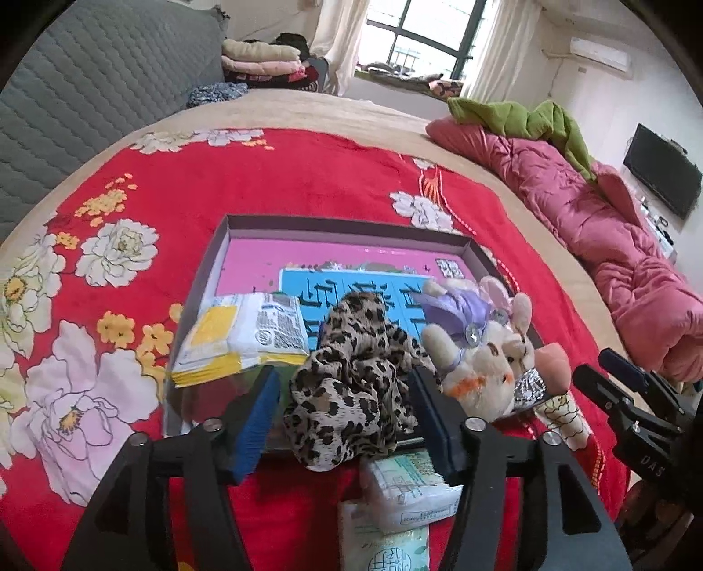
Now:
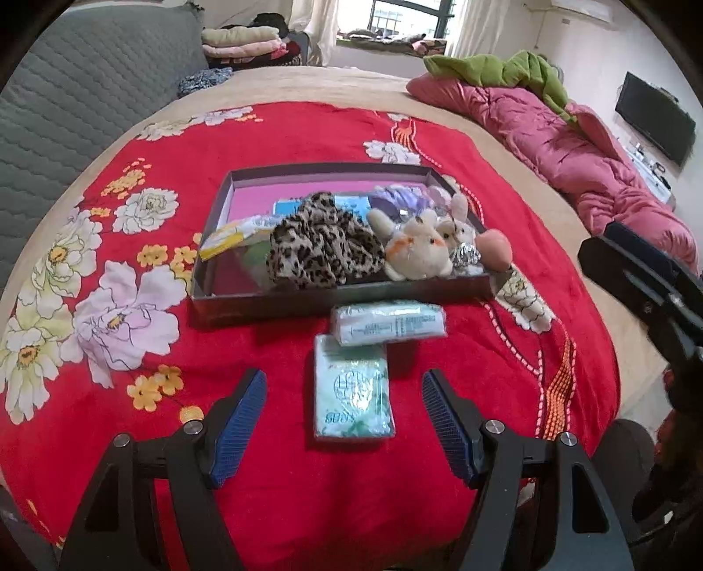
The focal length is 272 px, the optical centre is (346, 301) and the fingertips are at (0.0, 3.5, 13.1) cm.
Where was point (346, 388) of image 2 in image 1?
[383, 568]
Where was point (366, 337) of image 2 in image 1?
[418, 522]
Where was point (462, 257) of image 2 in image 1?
[527, 389]
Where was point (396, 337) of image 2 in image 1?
[450, 514]
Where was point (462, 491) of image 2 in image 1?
out of view
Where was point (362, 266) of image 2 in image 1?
[415, 418]
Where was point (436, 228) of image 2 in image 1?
[504, 352]
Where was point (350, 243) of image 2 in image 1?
[400, 382]
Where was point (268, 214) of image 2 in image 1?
[273, 291]
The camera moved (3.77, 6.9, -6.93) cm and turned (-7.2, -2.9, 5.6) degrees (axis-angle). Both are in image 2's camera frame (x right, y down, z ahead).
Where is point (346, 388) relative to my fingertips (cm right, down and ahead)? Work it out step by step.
In image 1: (383, 568)
Lens distortion: too large to triangulate
Depth ≈ 17.5 cm
Right of the camera ≈ 0.0 cm
Down from the camera ≈ 5.8 cm
From the fingertips = (right, down, depth) - fingertips = (0.0, 5.8, 17.5) - (0.0, 3.5, 13.1) = (0.0, 2.3, 4.4) cm
Between the fingers? no
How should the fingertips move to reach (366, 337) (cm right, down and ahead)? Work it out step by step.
In image 1: (418, 522)
Lens distortion: too large to triangulate
Depth ≈ 17.7 cm
Right of the camera = (x - centre x) · depth / focal length = (366 - 346) · 17.7 / 272 = 1.3 cm
Down from the camera = (y - centre y) · depth / focal length = (337 - 301) · 17.7 / 272 = 2.3 cm
From the fingertips = (right, down, depth) - fingertips = (1.3, 2.3, 17.7) - (0.0, 3.5, 13.1) = (1.3, -1.2, 4.6) cm
Between the fingers? no
